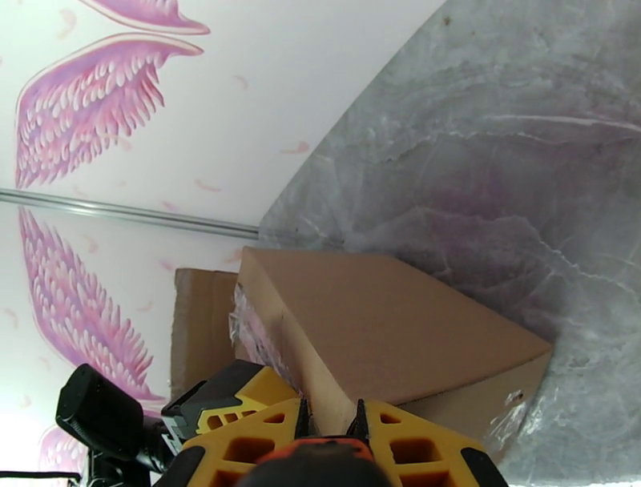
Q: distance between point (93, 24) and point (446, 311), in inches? 23
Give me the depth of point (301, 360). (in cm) 16
